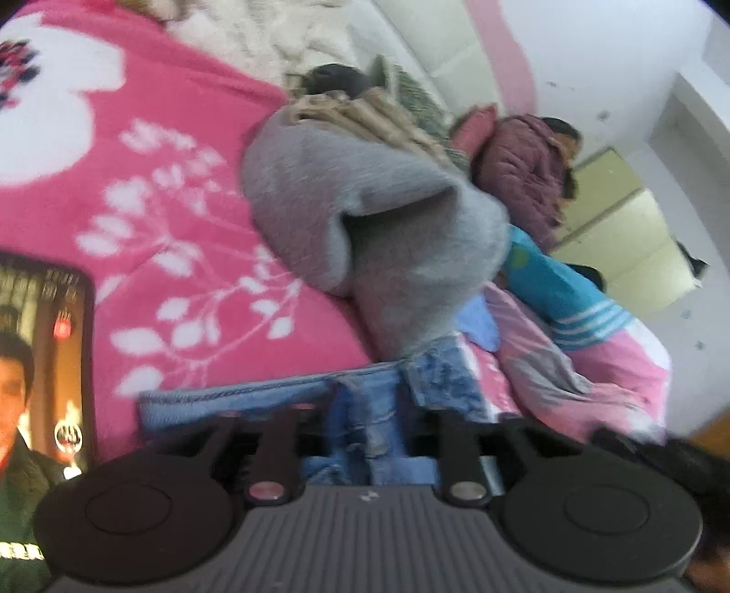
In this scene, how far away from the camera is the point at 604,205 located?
5.347 ft

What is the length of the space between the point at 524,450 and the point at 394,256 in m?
0.177

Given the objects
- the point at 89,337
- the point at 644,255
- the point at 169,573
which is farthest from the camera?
the point at 644,255

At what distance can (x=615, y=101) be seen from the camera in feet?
3.900

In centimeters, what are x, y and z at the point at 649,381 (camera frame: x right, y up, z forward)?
(65.4, -15.4, 57.9)

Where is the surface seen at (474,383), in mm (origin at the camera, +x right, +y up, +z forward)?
(121, -78, 368)

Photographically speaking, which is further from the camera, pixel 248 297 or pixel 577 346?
pixel 577 346

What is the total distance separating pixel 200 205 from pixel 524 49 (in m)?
1.185

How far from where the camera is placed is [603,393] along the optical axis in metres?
0.527

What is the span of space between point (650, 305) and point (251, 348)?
224.9 centimetres

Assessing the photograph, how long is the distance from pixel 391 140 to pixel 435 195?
84 millimetres

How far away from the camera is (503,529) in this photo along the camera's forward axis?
0.164 feet

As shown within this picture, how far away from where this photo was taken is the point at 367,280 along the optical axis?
0.249 m

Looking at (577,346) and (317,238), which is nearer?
(317,238)

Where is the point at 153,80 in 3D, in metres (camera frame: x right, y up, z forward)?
(-0.160, 0.175, 0.173)

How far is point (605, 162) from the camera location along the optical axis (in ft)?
5.370

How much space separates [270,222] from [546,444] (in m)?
0.204

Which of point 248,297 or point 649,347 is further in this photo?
point 649,347

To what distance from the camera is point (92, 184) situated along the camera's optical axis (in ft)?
0.360

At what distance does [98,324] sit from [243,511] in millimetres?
90

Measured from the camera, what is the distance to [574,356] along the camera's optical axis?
0.601 m

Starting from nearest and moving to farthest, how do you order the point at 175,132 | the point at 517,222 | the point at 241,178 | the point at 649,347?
1. the point at 175,132
2. the point at 241,178
3. the point at 649,347
4. the point at 517,222

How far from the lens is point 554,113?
1.172 m
